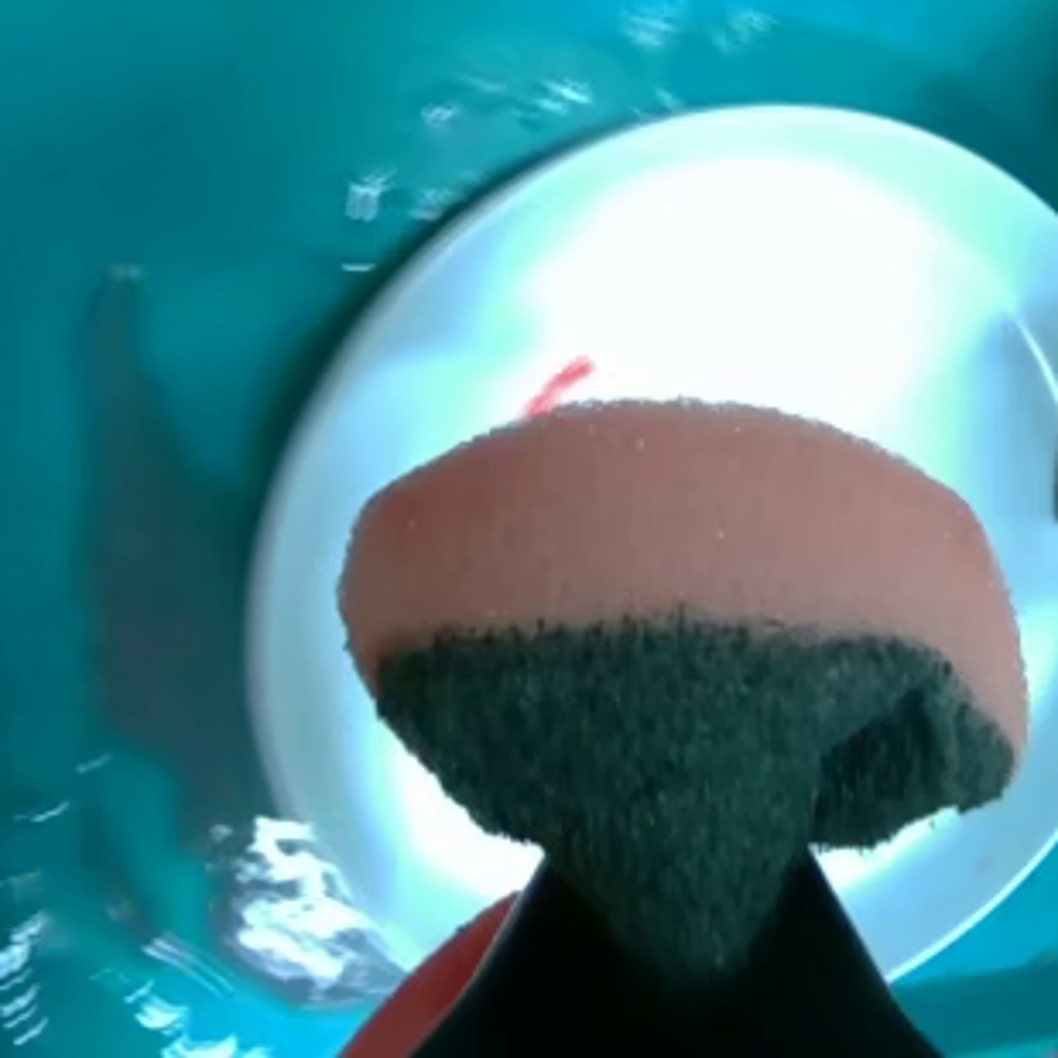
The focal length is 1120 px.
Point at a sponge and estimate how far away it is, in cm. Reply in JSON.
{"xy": [676, 600], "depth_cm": 7.1}
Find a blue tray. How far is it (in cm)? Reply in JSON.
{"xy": [210, 42], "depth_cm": 17.9}
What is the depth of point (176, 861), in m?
0.21
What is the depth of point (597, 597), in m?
0.07
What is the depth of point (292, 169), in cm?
18.7
